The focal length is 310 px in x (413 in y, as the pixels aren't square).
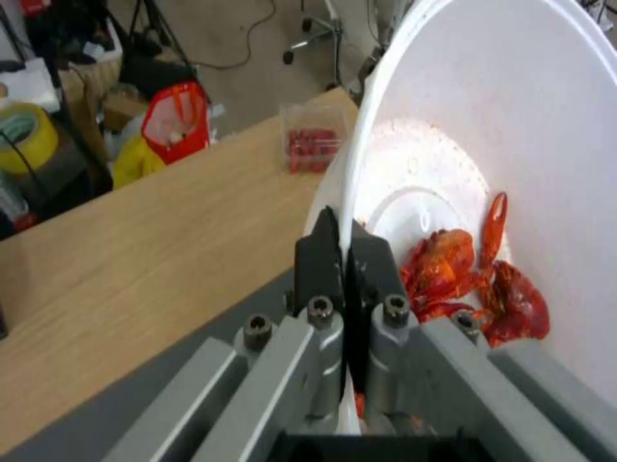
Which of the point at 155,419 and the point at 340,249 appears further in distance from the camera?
the point at 340,249

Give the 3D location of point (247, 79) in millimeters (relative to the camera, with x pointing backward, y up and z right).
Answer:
(-1992, 737, -369)

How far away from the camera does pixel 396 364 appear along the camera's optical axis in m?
0.094

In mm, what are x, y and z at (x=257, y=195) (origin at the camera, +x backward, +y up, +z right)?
(-577, 54, -88)

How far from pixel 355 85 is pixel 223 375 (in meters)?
2.116

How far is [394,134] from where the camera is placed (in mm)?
216

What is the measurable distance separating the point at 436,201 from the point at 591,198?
9.9cm

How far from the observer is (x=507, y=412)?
6.5 cm

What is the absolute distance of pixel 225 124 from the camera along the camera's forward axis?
1.796 m

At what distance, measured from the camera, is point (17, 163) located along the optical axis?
0.655 metres

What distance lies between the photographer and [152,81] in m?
1.668

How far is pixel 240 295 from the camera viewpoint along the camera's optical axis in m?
0.488

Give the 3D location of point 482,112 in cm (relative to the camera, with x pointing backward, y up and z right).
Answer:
(-22.2, 6.5, 12.7)

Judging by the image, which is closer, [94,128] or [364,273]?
[364,273]

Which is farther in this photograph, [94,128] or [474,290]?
[94,128]

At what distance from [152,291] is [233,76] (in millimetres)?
1731

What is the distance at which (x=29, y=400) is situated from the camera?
400 mm

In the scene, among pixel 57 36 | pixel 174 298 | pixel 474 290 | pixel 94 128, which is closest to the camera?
pixel 474 290

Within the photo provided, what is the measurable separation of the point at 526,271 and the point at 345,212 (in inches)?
7.57

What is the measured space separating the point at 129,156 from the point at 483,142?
4.149 feet

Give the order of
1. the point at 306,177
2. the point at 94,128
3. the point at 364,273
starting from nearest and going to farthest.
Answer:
the point at 364,273 < the point at 306,177 < the point at 94,128

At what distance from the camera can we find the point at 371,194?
0.211 m

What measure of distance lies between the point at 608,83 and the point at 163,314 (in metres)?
0.504
